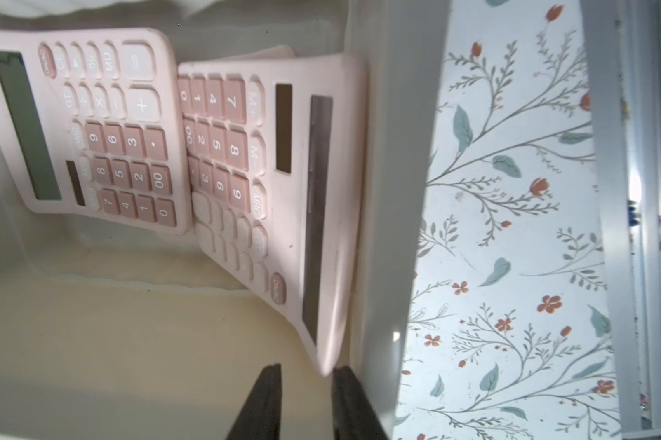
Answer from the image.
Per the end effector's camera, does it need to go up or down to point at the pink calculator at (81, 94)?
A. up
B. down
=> A.
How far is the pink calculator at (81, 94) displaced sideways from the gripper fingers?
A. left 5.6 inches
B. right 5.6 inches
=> A.
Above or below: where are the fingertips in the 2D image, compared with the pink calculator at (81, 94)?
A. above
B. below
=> B.
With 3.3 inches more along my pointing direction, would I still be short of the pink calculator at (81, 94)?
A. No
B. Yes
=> B.
